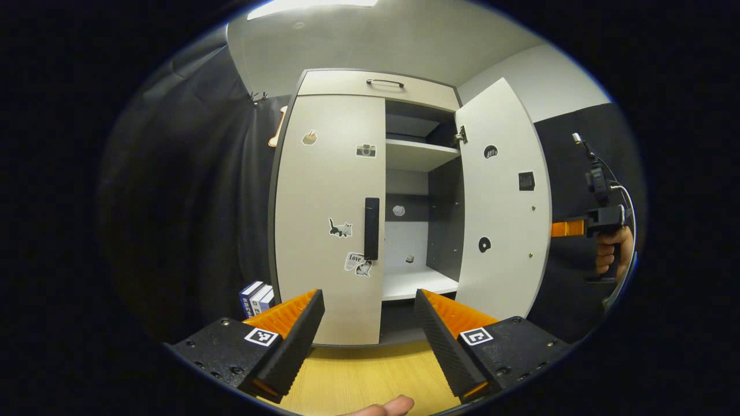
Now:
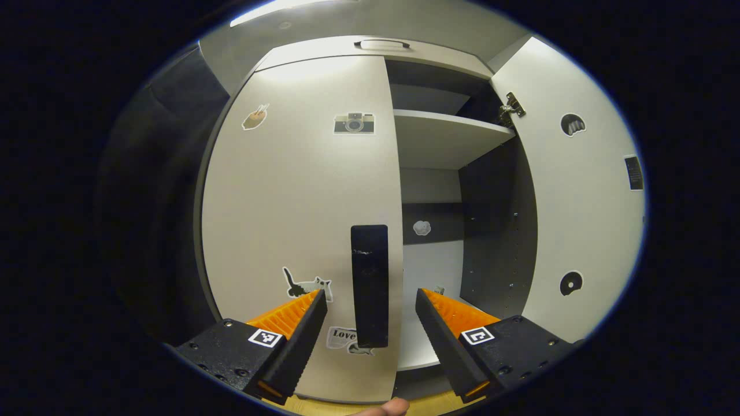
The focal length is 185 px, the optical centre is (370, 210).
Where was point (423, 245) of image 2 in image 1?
[399, 223]
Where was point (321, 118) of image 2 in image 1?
[347, 144]
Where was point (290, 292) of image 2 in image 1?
[329, 231]
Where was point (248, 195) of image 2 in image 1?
[311, 183]
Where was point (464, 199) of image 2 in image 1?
[429, 192]
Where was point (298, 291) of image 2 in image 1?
[334, 230]
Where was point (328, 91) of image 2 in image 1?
[351, 128]
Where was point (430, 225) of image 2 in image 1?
[404, 208]
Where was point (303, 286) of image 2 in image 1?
[337, 227]
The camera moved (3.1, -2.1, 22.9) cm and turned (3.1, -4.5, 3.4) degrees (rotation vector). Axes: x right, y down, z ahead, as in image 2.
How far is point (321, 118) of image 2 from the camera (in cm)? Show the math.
In image 1: (347, 144)
Lens distortion: too large to triangulate
Estimated depth ≈ 18.6 cm
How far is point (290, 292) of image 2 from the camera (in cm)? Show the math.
In image 1: (329, 231)
Lens distortion: too large to triangulate
Estimated depth ≈ 16.5 cm
